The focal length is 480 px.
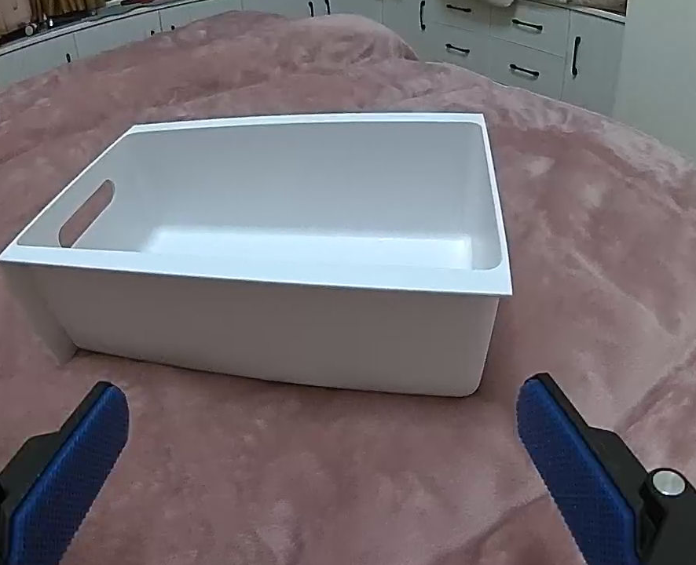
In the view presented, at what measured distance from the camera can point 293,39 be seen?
73.2 cm

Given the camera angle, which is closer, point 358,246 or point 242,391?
point 242,391

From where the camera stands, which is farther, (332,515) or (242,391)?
(242,391)

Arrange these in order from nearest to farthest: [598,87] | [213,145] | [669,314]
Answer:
[669,314] < [213,145] < [598,87]

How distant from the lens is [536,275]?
314mm

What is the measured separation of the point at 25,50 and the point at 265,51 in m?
1.35

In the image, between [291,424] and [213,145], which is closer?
[291,424]

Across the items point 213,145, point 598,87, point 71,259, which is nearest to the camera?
point 71,259

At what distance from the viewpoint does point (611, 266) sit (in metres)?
0.31

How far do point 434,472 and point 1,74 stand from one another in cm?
195.9

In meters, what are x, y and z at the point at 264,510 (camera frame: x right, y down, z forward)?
(-0.039, 0.111, 0.213)

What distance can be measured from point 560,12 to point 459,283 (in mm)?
1507

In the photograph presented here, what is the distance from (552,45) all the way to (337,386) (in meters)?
1.53

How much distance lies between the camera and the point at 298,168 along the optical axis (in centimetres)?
36.0

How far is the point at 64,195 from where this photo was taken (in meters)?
0.30

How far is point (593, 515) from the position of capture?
0.07m

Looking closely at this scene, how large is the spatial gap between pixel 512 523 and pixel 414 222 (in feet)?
0.79

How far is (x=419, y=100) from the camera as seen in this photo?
58.5 cm

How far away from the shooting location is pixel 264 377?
281mm

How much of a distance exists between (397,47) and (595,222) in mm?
607

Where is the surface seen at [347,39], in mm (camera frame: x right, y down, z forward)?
(3, -417, 756)

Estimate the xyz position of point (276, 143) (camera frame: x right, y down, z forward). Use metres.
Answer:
(-0.054, -0.104, 0.349)

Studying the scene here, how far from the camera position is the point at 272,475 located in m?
0.23
